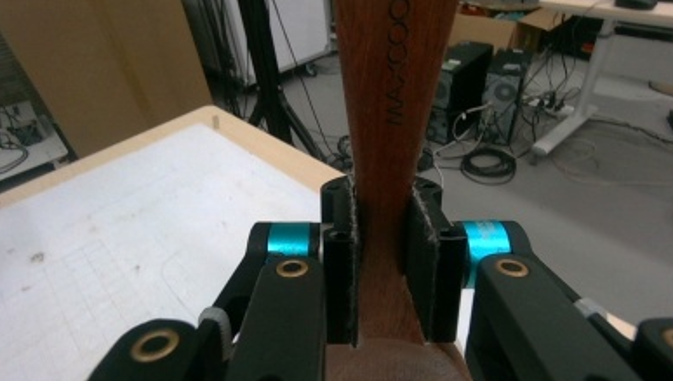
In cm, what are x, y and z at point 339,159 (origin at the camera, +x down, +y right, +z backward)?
(-14.6, 1.7, -176.9)

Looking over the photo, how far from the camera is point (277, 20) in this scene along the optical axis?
223.5 centimetres

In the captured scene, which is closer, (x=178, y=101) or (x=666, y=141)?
(x=666, y=141)

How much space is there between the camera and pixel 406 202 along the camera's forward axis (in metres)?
0.093

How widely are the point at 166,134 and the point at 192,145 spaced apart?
101mm

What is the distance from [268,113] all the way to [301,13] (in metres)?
1.075

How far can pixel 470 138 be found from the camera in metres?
1.766

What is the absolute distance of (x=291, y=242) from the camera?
84 millimetres

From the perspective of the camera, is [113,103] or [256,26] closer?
[256,26]

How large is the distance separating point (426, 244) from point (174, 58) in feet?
7.029

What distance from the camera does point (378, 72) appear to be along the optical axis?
2.86 inches

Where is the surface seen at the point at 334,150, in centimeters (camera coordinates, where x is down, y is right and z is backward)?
(-19.5, -0.8, -184.5)

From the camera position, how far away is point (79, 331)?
1.338 ft

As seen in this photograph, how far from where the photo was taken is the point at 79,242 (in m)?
0.526

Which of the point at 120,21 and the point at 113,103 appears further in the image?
the point at 113,103

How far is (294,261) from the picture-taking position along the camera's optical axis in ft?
0.232

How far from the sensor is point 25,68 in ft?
5.174

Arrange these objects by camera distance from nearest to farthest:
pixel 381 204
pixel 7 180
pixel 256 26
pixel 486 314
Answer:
pixel 486 314, pixel 381 204, pixel 256 26, pixel 7 180

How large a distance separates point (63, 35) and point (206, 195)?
155.3 cm

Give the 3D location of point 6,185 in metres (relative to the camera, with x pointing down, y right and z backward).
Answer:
(-0.025, -1.602, -1.822)

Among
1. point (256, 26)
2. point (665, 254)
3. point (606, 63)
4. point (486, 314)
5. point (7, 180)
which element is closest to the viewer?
point (486, 314)

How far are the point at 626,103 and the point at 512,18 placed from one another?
0.856m

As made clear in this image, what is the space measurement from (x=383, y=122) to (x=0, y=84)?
2.785m
